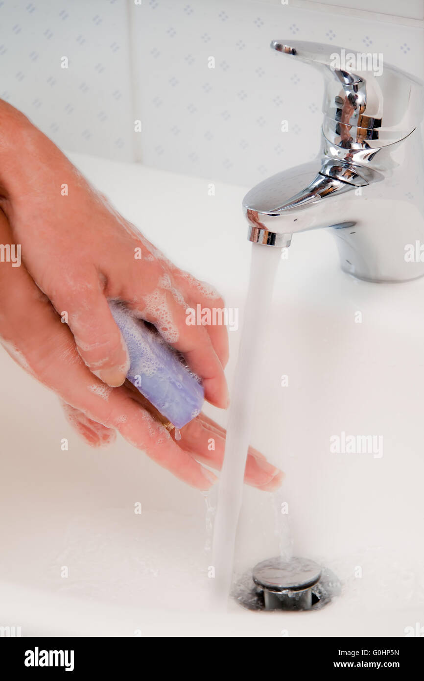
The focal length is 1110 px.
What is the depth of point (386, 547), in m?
0.691
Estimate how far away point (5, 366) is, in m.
0.788
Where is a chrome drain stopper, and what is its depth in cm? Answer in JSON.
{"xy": [286, 583], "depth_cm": 67.9}
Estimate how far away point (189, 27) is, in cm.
84.3
